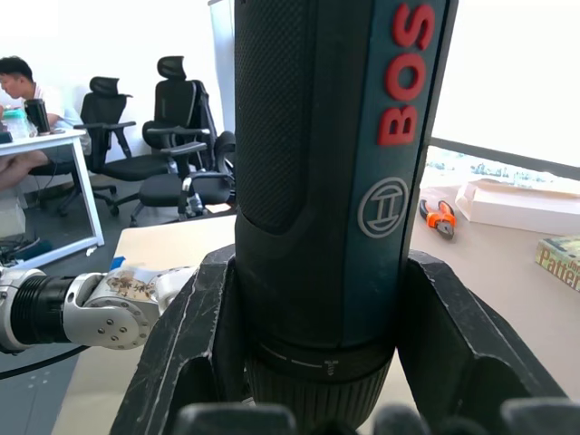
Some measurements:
pixel (289, 110) vs pixel (161, 232) nearer camera: Pixel (289, 110).
spatial distance pixel (215, 315) to pixel (339, 318): 2.3 cm.
d(pixel (289, 110), pixel (161, 232)): 60.2 cm.
